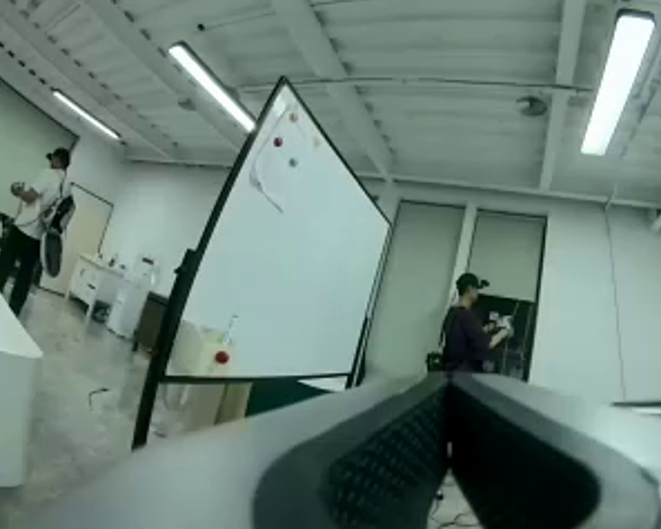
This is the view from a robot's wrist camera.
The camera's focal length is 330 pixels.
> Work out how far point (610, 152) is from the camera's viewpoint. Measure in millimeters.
That's 1669 mm.
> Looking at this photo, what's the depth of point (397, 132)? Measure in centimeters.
Depth: 245.2 cm.
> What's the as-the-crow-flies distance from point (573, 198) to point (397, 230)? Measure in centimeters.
I'd say 158.5 cm.
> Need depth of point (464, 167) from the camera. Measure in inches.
Maybe 102.0 in.
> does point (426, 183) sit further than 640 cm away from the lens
No.
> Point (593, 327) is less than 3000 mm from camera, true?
Yes.
